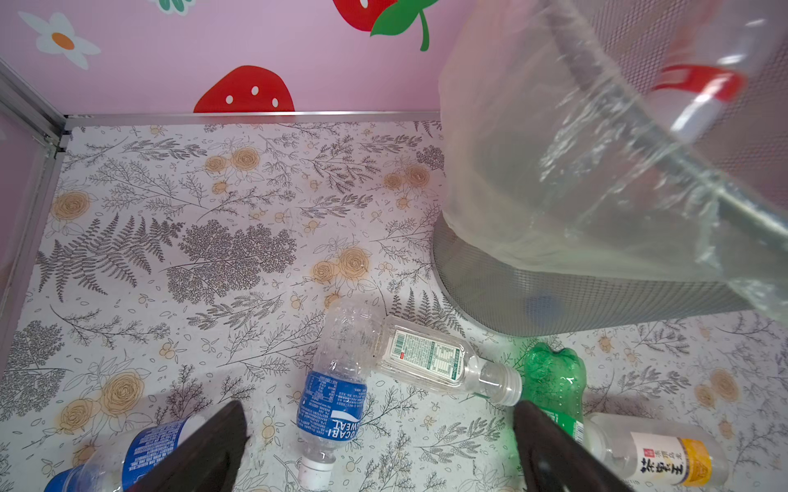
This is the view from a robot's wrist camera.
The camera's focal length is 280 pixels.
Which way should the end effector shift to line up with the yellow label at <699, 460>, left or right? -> right
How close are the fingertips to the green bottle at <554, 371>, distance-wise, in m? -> 0.302
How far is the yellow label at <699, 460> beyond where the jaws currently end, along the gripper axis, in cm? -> 10.3
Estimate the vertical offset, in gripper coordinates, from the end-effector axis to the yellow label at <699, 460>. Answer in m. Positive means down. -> 0.215
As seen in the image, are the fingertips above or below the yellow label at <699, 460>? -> above
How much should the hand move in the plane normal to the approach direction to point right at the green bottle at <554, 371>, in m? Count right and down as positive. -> (0.197, 0.160)
